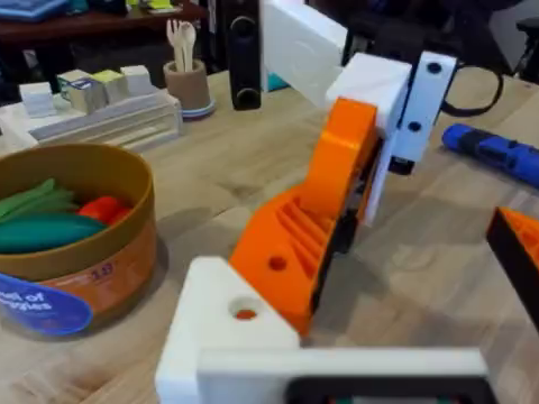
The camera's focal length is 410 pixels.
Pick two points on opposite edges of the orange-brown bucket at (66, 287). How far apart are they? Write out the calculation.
Real size ≈ 15.2 cm
Opposite edges: (41, 148), (58, 333)
Apparent size = sqrt((58 - 41)^2 + (333 - 148)^2) = 186 px
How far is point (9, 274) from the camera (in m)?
0.252
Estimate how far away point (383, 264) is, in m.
0.400
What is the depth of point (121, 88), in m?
0.516
